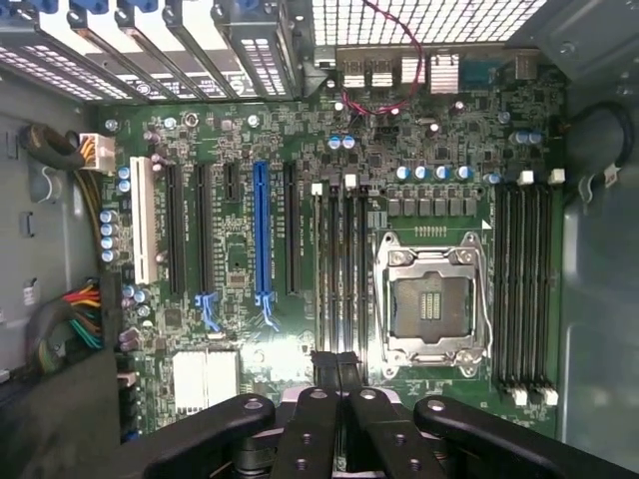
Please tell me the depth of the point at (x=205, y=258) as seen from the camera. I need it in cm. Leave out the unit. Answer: 27.2
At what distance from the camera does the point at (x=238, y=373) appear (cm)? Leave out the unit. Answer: 28.2
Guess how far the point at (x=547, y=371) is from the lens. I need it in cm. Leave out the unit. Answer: 27.5
